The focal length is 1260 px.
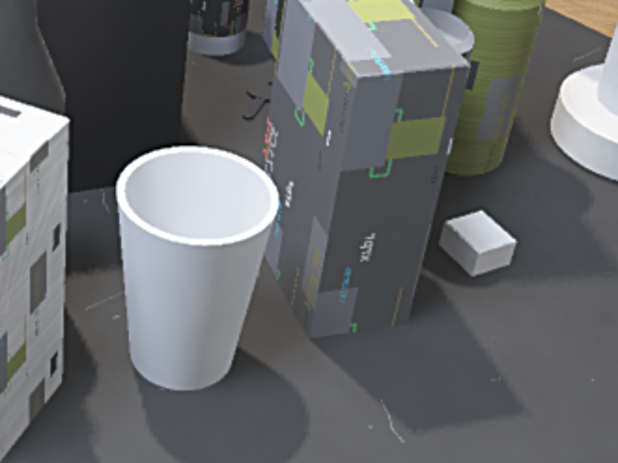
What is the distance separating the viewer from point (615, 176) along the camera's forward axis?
2.833 ft

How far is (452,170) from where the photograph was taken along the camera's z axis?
841 mm

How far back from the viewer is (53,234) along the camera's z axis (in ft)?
1.891

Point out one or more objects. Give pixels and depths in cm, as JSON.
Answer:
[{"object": "cup", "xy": [191, 277], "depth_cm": 60.1}, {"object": "jar", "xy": [501, 49], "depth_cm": 78.6}]

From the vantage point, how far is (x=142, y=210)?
64.6 centimetres
